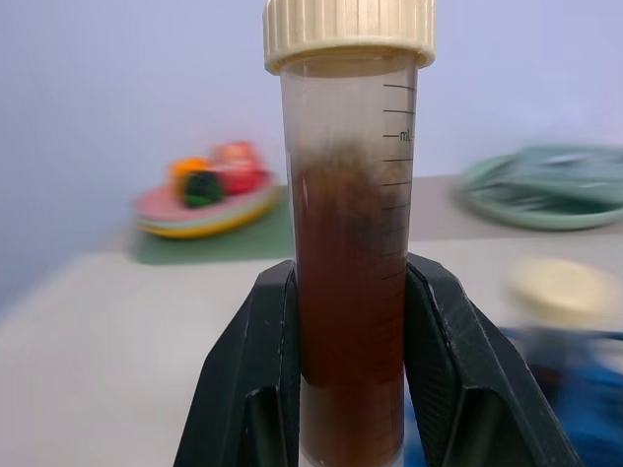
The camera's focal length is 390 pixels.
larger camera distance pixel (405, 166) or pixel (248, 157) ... pixel (248, 157)
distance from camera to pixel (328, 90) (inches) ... 2.7
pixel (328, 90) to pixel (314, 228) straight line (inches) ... 1.0
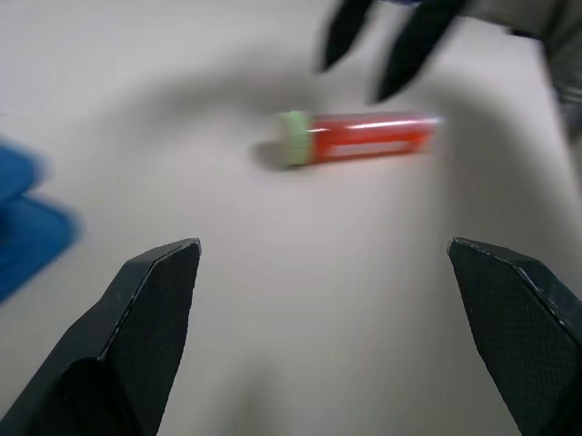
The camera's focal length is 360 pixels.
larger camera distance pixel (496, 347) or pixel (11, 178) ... pixel (11, 178)
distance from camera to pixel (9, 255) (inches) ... 6.7
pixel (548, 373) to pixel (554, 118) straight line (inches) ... 14.1
